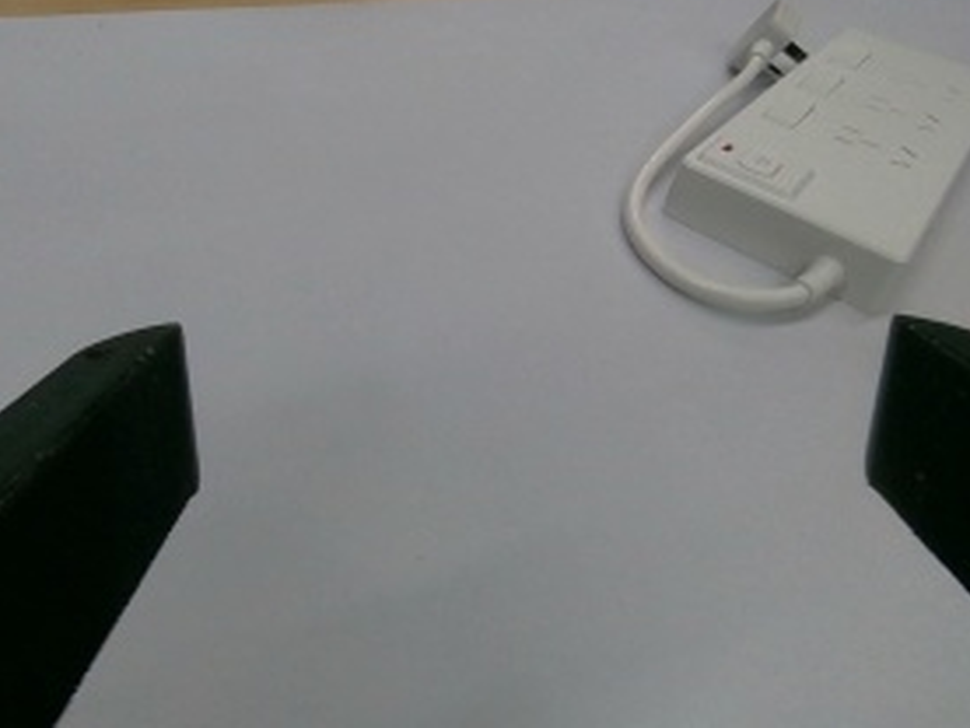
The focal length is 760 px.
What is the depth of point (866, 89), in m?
0.36
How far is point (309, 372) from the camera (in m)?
0.22
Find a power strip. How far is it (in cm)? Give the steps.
Pixel: (821, 176)
Opposite edges: (752, 106), (940, 200)
Size in pixels = sqrt((940 - 752)^2 + (200 - 106)^2) = 210 px
True size ≈ 8.2 cm
Depth = focal length * true size / size in pixels = 760 * 8.2 / 210 = 29.7 cm
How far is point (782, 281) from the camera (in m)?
0.28
